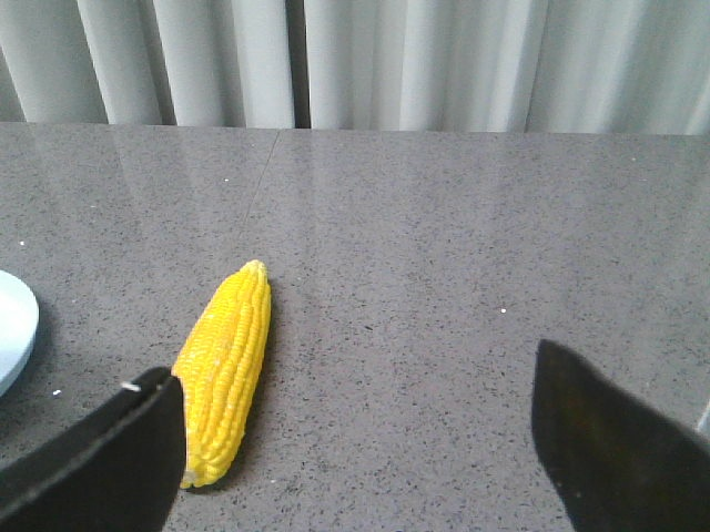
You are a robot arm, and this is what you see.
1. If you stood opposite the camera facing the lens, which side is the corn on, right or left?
right
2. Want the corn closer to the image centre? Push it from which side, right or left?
left
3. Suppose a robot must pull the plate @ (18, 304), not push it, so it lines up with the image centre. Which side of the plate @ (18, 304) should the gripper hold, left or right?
right
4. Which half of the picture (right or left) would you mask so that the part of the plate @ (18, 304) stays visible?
right
